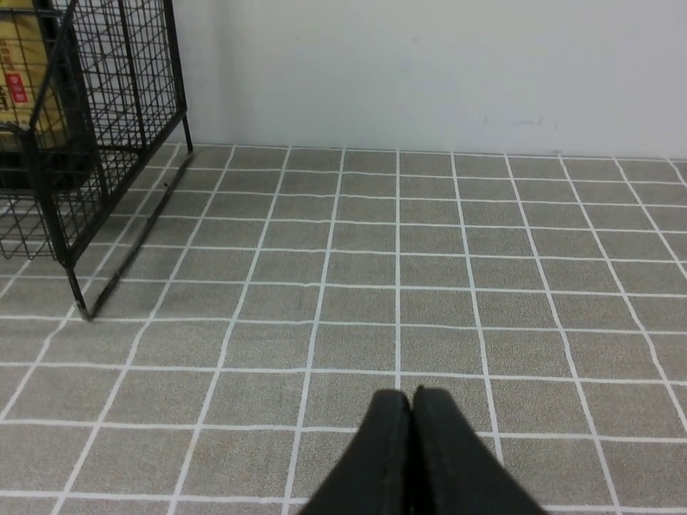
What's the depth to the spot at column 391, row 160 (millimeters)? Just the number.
567
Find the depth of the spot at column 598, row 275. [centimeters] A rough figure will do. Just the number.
42
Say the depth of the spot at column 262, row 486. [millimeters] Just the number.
288
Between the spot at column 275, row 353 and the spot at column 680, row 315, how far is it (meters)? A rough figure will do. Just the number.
0.25
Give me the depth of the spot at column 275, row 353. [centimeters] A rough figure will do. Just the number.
36
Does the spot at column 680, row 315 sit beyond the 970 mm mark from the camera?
No
